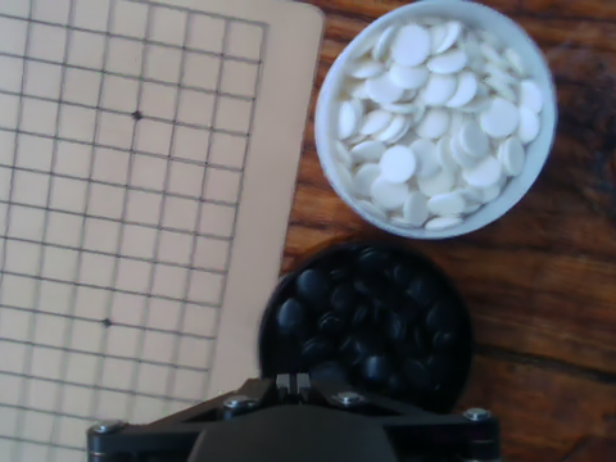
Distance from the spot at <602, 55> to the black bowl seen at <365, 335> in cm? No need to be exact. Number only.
23

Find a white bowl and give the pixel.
<435, 116>

